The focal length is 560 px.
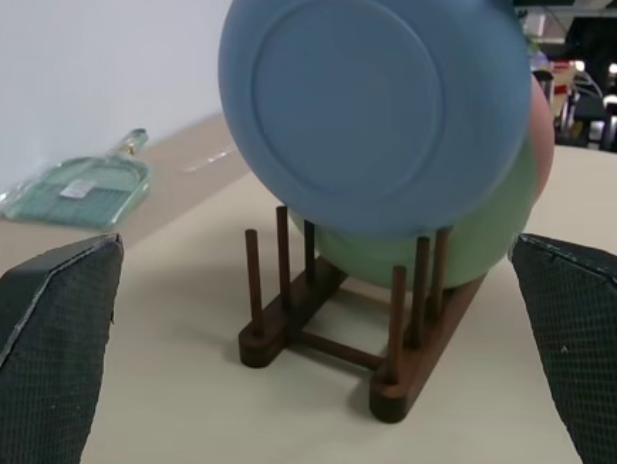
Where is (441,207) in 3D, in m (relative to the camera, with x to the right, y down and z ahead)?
(0.071, -0.013, 0.309)

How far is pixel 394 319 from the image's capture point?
0.311 m

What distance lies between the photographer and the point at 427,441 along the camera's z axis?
31.5cm

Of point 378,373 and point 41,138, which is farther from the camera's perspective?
point 41,138

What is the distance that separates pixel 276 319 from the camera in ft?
1.277

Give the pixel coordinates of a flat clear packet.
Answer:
[74,187]

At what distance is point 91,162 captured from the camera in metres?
0.654

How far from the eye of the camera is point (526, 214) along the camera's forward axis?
363 millimetres

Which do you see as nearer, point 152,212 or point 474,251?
point 474,251

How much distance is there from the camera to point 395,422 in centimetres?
32.6

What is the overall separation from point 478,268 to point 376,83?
158 millimetres

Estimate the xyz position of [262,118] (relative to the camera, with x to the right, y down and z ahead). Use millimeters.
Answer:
(-26, -64, 316)

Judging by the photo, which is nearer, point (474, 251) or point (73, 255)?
point (73, 255)

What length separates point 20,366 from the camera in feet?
0.206

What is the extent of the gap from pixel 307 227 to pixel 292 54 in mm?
148

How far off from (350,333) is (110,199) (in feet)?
1.066

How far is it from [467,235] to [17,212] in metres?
0.470

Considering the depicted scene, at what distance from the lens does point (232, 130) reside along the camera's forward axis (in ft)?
1.105
